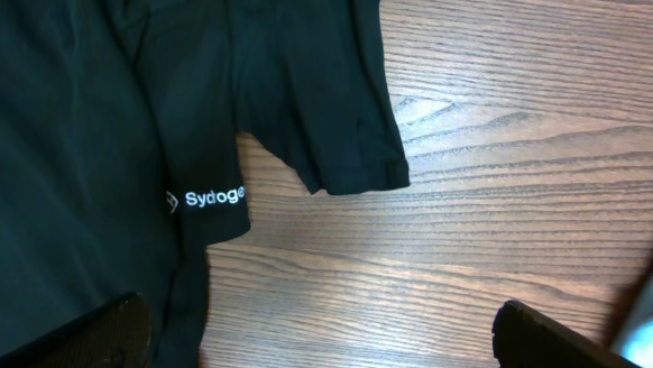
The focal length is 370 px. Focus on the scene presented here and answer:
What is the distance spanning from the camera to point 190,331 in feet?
0.870

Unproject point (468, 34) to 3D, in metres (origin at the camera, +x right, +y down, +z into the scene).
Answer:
(0.100, -0.105, 0.256)

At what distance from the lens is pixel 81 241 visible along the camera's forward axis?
0.241 m

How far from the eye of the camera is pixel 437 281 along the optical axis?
27.6 cm

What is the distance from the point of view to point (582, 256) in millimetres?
273

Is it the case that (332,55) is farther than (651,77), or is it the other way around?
(651,77)

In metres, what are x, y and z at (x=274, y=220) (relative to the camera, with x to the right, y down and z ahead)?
(-0.039, 0.027, 0.272)

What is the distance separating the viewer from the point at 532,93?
0.260 metres

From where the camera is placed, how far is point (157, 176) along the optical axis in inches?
9.46

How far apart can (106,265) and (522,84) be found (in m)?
0.313

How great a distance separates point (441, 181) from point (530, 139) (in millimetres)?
70

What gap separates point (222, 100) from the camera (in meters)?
0.243

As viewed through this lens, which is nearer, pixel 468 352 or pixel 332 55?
pixel 332 55

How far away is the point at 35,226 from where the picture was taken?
0.807ft

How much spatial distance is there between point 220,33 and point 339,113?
9.6 centimetres

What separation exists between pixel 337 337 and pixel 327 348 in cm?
1.2

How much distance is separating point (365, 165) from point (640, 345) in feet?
0.764

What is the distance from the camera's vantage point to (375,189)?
26.2cm

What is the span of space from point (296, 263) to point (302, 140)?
93 millimetres

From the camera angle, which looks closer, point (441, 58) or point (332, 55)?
point (332, 55)

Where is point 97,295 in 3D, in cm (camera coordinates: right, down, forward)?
(-15.8, 7.7, 24.7)
